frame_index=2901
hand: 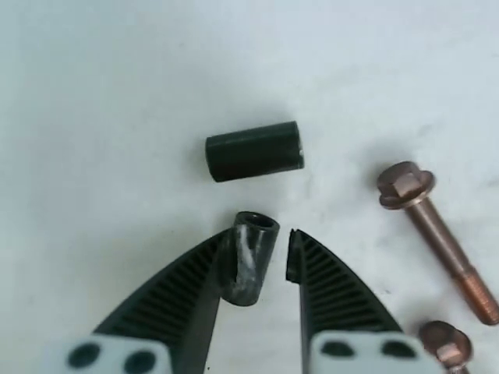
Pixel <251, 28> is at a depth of 14 centimeters.
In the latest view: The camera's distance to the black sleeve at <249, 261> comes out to 13 centimeters.
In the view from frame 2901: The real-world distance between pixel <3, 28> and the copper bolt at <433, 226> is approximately 19 centimeters.
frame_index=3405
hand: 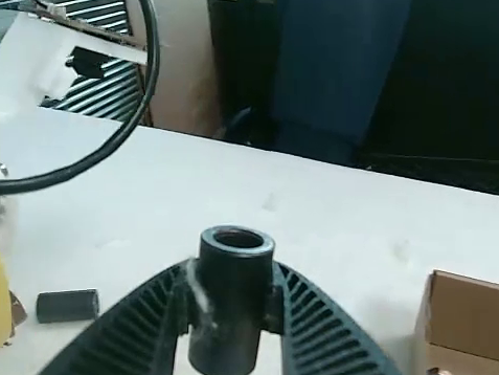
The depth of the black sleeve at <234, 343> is 12 centimeters.
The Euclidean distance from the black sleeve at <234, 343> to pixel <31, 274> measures 25 centimeters.
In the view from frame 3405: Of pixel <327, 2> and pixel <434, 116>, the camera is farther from pixel <434, 116>.
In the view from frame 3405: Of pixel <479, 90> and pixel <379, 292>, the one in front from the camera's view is pixel <379, 292>.
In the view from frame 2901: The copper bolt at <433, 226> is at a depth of 14 centimeters.
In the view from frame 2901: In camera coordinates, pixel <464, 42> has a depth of 13 centimeters.
